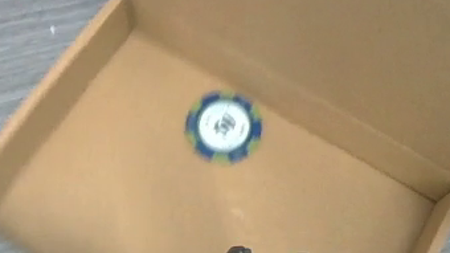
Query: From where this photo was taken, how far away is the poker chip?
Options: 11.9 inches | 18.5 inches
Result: 11.9 inches
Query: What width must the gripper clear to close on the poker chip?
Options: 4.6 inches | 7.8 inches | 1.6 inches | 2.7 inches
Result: 1.6 inches
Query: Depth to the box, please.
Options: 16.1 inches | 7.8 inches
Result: 7.8 inches
